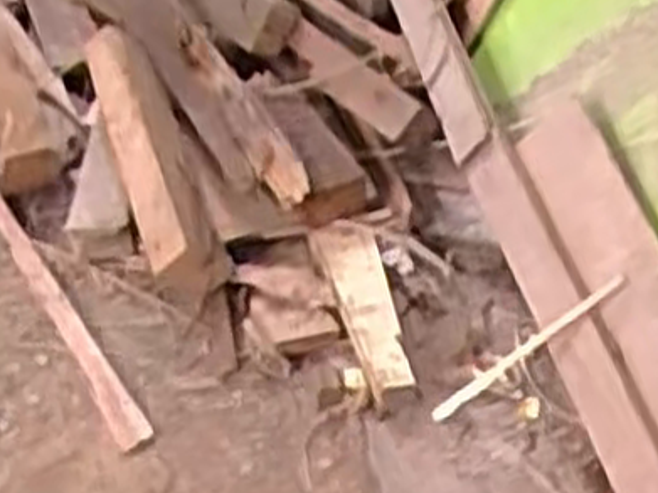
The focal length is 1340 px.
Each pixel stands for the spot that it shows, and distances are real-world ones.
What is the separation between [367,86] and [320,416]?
1.193ft

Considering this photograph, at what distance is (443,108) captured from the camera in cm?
124.6

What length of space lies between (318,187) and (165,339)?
0.718ft

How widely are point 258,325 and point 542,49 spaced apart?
0.46 meters

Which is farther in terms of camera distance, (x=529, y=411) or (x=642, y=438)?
(x=529, y=411)

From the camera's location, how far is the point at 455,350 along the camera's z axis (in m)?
1.14

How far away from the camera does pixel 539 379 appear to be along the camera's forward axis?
1.10 metres

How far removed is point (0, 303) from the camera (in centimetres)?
116.4

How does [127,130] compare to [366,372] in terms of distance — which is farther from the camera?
[127,130]

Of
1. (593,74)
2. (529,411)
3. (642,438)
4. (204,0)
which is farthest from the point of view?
(204,0)

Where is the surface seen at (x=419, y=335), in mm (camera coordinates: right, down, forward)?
(78, 77, 1152)

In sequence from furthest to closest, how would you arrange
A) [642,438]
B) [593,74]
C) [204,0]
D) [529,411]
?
[204,0] > [593,74] > [529,411] > [642,438]

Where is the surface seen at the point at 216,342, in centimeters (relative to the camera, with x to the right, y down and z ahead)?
(-9.4, 8.0, 113.1)

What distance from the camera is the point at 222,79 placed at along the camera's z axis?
1.27 metres

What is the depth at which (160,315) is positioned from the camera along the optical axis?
1.15 meters

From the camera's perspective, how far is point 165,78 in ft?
4.11

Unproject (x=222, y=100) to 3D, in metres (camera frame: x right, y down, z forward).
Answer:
(-0.097, -0.135, 1.239)

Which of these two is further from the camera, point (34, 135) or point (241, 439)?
point (34, 135)

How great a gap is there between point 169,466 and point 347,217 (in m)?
0.31

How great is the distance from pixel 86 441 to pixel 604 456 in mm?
399

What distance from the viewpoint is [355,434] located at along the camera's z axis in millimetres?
1049

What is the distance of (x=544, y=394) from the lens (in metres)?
1.10

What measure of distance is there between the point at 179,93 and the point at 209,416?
33.0cm
